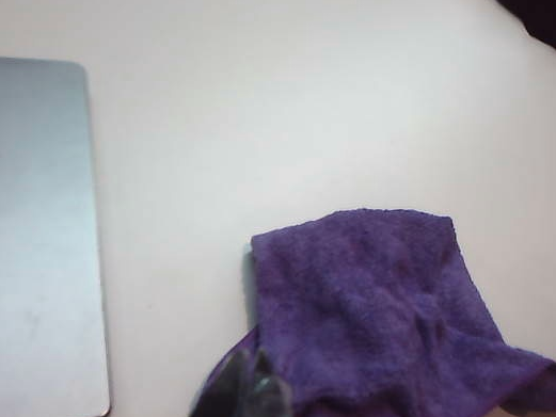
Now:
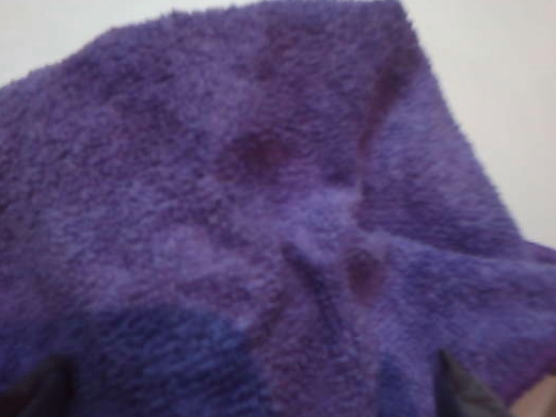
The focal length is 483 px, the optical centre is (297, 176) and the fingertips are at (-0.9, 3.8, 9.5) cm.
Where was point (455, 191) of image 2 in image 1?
[473, 311]
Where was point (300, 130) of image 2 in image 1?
[412, 266]
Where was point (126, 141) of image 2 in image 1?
[354, 252]
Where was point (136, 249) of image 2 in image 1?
[365, 291]
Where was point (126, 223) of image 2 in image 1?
[360, 281]
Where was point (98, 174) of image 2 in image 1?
[345, 263]
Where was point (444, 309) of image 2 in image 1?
[471, 360]
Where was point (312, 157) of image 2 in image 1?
[415, 278]
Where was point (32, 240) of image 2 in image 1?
[310, 288]
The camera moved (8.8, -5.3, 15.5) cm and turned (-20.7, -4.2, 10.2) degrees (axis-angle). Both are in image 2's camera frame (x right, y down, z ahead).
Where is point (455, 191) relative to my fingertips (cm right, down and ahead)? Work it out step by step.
Match in image 1: (473, 311)
Lens distortion: small
With the camera's turn undone = (473, 311) rotated by (20.7, 4.2, -10.2) degrees = (516, 99)
Parallax in y = 99 - 191 = -92 px
Pixels from centre = 99 - 176 = -77 px
Depth = (focal length * move down - pixels from centre * move ahead) / parallax = (483 * (-5.3) - (-77) * 15.5) / (-92) = (-2559.9 - (-1193.5)) / (-92) = -1366.4 / (-92) = 14.9 cm
Right of the camera = (x - centre x) * depth / focal length = (455 - 297) * 14.9 / 483 = 4.9 cm
Down from the camera = (y - centre y) * depth / focal length = (191 - 176) * 14.9 / 483 = 0.5 cm
Offset = (right, down, depth) - fingertips = (4.9, 0.5, 14.9) - (-0.9, 3.8, 9.5) = (5.8, -3.3, 5.4) cm
Is that point where the fingertips would close? no
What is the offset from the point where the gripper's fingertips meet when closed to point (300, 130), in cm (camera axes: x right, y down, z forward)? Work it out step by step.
Match in image 1: (412, 266)
Lens distortion: small
With the camera's turn undone = (412, 266) rotated by (20.7, 4.2, -10.2) degrees = (450, 65)
Parallax in x = 450 - 300 = 150 px
Pixels from centre = 450 - 297 = 153 px
Depth = (focal length * move right - pixels from centre * move ahead) / parallax = (483 * 8.8 - 153 * 15.5) / 150 = (4250.4 - 2371.5) / 150 = 1878.9 / 150 = 12.5 cm
Right of the camera = (x - centre x) * depth / focal length = (300 - 297) * 12.5 / 483 = 0.1 cm
Down from the camera = (y - centre y) * depth / focal length = (130 - 176) * 12.5 / 483 = -1.2 cm
Offset = (right, down, depth) - fingertips = (0.1, -1.2, 12.5) - (-0.9, 3.8, 9.5) = (1.0, -5.0, 3.0) cm
Is that point where the fingertips would close? no
